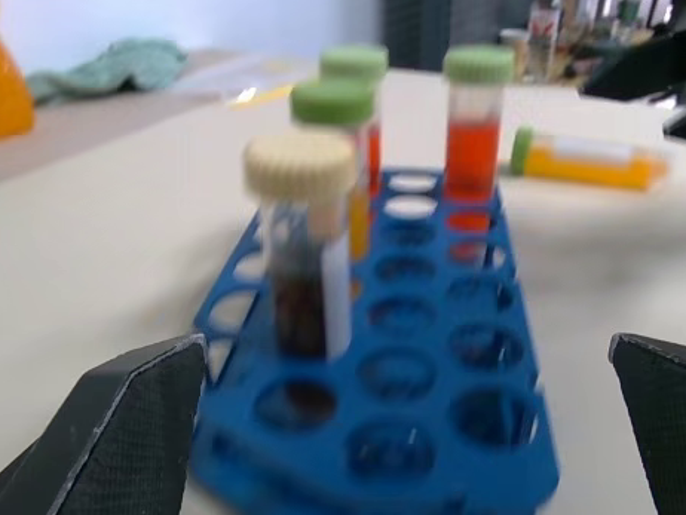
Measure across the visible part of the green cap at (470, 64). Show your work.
Physical size ≈ 3.2 cm
Edge pixels: (444, 64), (513, 64)
Size in the image = 513 − 444 = 69 px
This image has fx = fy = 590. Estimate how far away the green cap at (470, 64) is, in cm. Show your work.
Depth = focal length × physical size / size in the image = 590 × 3.2 / 69 = 27.4 cm
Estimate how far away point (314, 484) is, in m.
0.16
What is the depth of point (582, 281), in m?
0.33
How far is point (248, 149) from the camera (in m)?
0.18
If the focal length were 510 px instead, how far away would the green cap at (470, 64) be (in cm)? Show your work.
Depth = focal length × physical size / size in the image = 510 × 3.2 / 69 = 23.7 cm
